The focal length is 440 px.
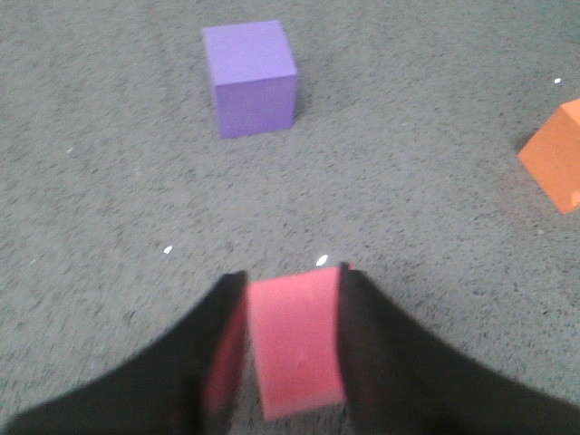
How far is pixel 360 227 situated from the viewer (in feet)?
1.081

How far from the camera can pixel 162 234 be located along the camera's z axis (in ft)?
1.042

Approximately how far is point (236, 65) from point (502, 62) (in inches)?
10.57

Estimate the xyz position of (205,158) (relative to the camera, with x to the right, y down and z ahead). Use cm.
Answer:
(-6.8, -3.1, 35.4)

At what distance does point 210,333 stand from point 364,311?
0.105 ft

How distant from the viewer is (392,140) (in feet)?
1.226

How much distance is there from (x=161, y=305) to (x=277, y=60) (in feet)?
0.628

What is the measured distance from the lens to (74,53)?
406 millimetres

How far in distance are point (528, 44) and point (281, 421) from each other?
0.417 m

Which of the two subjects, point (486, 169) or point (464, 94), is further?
point (464, 94)

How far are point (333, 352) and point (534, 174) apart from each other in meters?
0.239

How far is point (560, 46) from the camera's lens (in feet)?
1.469

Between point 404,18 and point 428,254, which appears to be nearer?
point 428,254

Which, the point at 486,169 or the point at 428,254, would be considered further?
the point at 486,169

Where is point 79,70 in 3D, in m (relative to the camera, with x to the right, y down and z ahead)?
(-0.187, -0.112, 0.396)

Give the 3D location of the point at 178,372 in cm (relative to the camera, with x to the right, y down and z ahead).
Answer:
(-1.8, 2.8, 7.1)

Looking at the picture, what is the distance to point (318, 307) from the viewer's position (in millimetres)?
234

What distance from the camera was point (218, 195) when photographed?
0.337 m

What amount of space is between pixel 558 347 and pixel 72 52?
1.484 feet

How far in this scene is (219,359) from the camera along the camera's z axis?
82 millimetres

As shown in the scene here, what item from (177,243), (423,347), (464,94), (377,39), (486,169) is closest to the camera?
(423,347)

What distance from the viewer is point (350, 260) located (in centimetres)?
31.5

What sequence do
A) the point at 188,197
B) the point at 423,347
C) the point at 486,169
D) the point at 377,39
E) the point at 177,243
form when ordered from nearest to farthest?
the point at 423,347 < the point at 177,243 < the point at 188,197 < the point at 486,169 < the point at 377,39
